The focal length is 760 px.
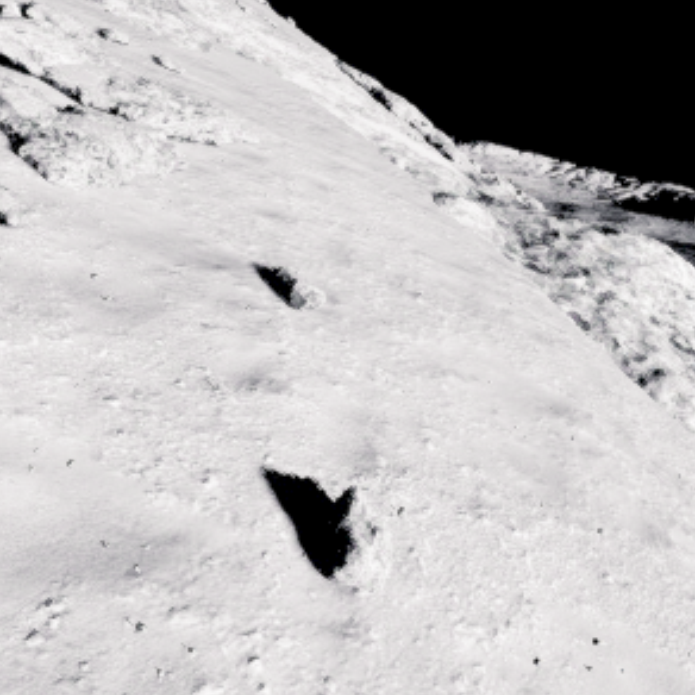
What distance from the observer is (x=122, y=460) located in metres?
5.22

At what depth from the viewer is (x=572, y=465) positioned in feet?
26.3

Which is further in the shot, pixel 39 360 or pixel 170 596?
pixel 39 360

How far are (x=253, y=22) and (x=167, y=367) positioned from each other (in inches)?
778

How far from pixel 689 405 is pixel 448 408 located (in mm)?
6234

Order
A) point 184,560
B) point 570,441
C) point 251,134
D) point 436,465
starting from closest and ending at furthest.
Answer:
point 184,560
point 436,465
point 570,441
point 251,134

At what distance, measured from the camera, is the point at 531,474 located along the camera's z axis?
24.4ft

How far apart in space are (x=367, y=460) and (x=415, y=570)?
114cm

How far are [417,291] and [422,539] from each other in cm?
507

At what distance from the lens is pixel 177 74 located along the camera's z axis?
45.6 feet

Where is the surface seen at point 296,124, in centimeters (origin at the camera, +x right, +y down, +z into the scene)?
(-95, -452, 1539)

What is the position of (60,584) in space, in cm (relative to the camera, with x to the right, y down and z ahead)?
(-140, 117, 428)

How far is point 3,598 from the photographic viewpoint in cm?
408

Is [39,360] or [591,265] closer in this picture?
[39,360]

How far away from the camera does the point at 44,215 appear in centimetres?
747

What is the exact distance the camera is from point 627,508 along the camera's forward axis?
7.75 meters

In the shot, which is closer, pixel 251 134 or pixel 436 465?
pixel 436 465

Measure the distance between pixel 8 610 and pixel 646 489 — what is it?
22.0ft

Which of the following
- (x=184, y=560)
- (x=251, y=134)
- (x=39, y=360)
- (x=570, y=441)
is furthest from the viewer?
(x=251, y=134)

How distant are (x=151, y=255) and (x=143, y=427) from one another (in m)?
2.65

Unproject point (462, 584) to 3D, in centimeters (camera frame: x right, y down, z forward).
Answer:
(87, 169, 561)

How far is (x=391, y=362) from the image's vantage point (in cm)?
814

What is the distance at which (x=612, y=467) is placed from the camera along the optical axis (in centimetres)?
846
